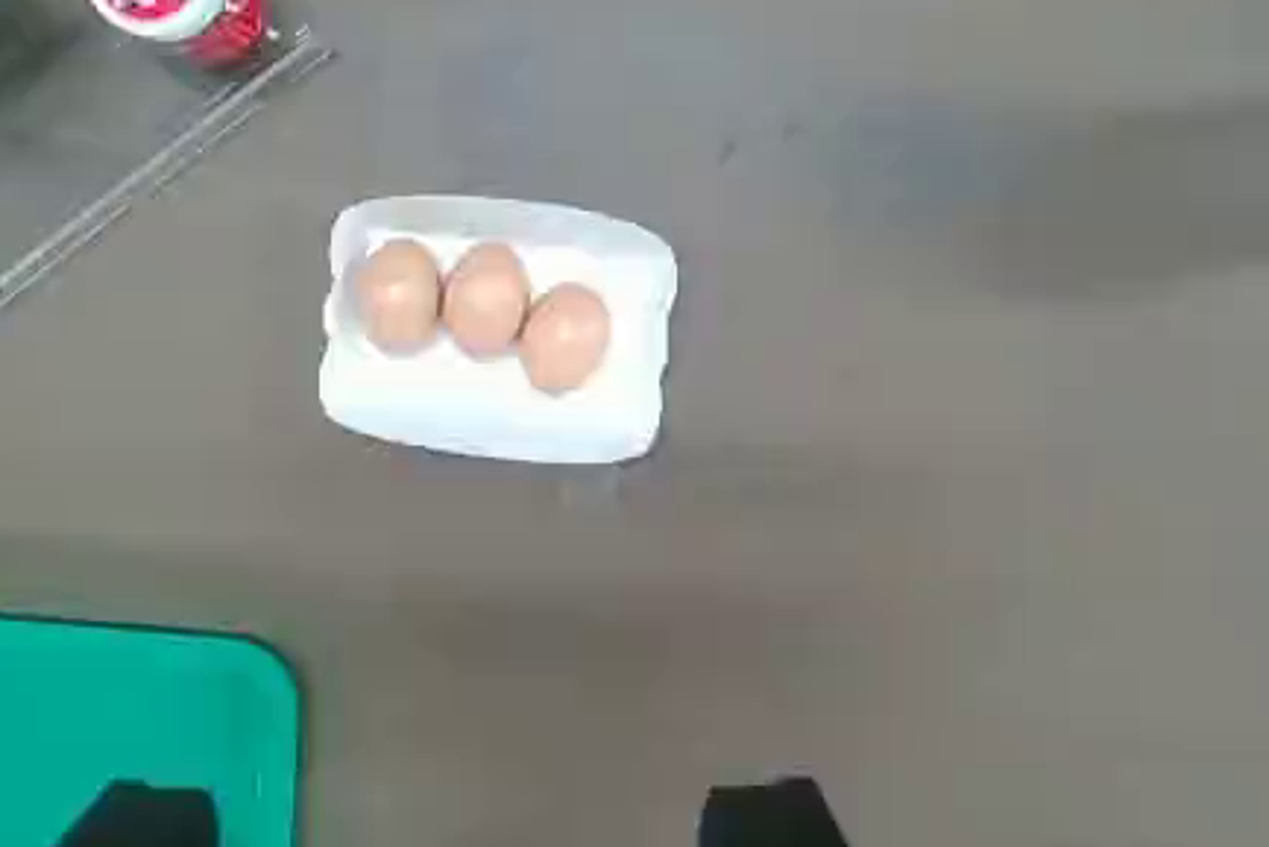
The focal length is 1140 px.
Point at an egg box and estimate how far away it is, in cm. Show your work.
Pixel: (444, 402)
Edge pixels: (325, 309), (666, 347)
Size in the image = √((666 - 325)² + (347 - 309)²) = 343 px
Physical size ≈ 17.2 cm
Distance from the camera = focal length × physical size / size in the image = 1140 × 17.2 / 343 = 57.2 cm
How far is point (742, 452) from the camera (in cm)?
60.4
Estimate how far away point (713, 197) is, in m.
0.581
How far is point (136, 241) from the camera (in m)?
0.587
